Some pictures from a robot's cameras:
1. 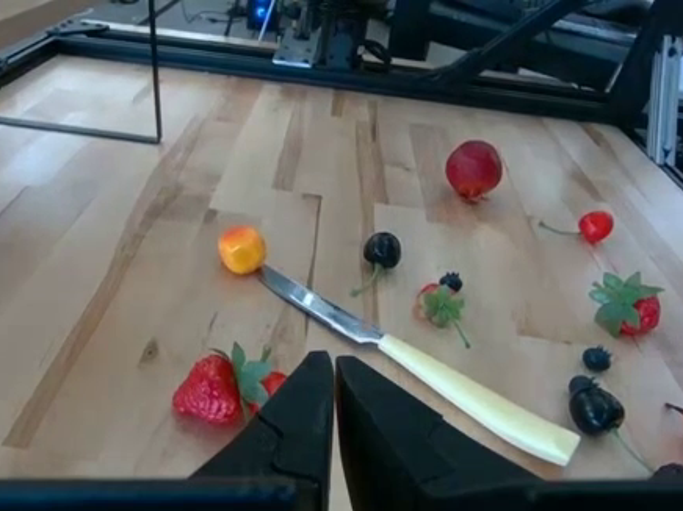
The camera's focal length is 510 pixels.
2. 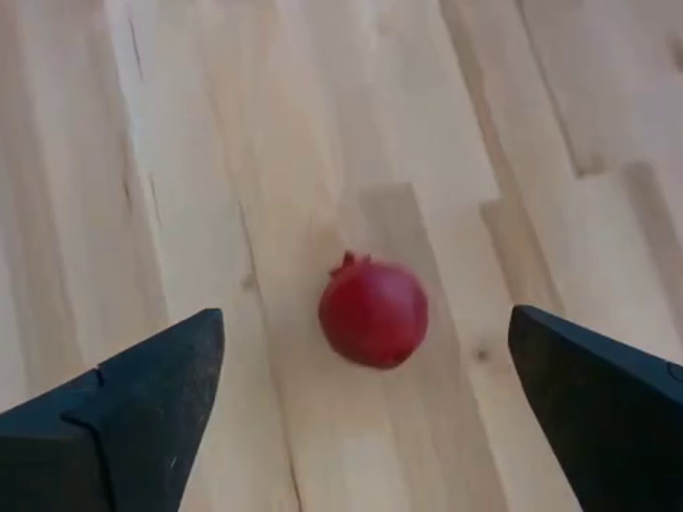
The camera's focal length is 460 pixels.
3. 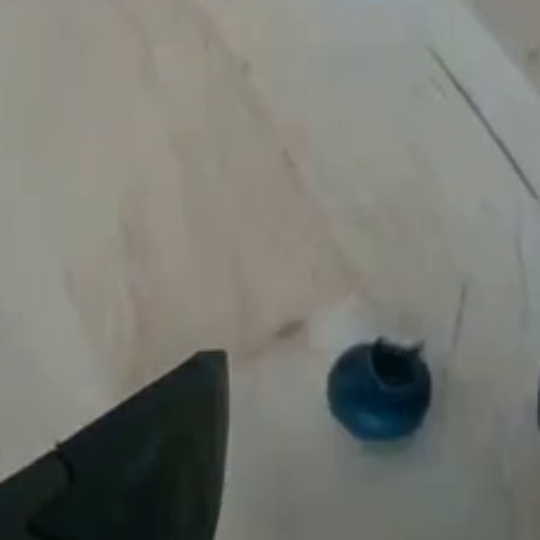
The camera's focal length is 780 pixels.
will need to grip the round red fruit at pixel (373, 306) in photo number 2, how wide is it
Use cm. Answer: 4.7 centimetres
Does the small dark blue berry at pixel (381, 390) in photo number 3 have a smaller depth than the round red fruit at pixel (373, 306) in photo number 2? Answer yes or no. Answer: Yes
